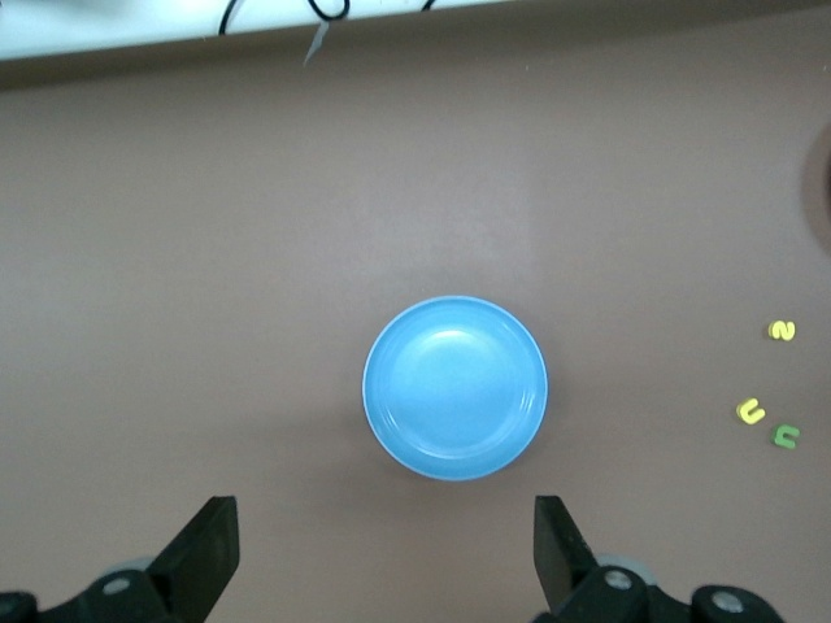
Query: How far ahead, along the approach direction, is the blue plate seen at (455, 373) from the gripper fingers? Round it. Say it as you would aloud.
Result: Thirty-nine centimetres
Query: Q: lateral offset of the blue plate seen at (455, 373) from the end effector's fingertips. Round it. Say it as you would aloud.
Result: Right five centimetres
